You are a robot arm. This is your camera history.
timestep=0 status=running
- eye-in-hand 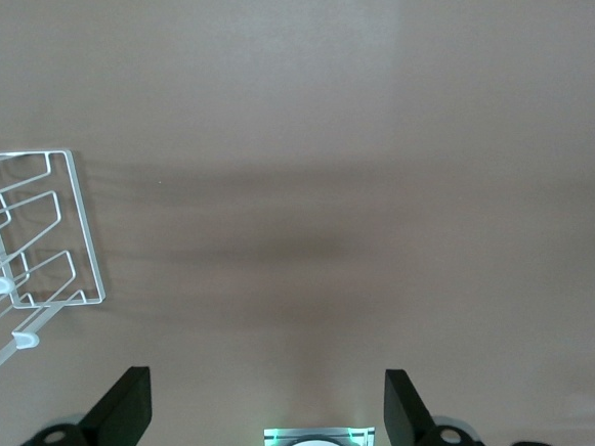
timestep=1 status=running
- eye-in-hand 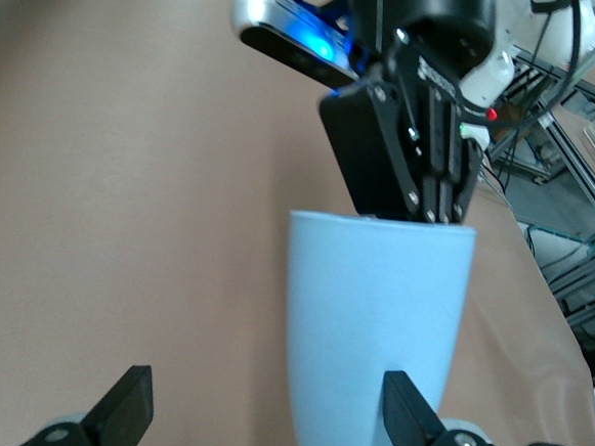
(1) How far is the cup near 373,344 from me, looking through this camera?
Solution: About 0.146 metres
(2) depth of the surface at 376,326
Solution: About 0.145 metres
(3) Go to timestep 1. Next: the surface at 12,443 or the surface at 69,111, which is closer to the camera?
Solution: The surface at 12,443
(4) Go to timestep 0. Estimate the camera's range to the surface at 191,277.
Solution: About 0.596 metres
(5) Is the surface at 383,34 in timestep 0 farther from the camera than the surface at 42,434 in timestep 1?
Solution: Yes
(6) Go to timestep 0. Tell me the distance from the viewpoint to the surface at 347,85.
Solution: About 0.512 metres
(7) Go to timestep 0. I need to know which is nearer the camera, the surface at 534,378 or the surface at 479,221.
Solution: The surface at 479,221
